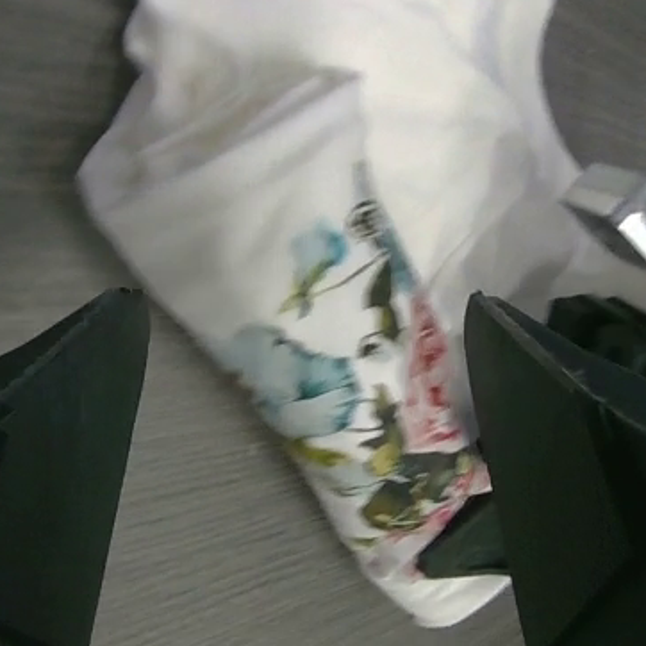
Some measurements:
Measured sideways from the fingers, the position of the t-shirt at (320,152) is 0.4 cm to the right.
Along where the gripper points, the separation between its tips and the t-shirt at (320,152) is 6.1 cm.
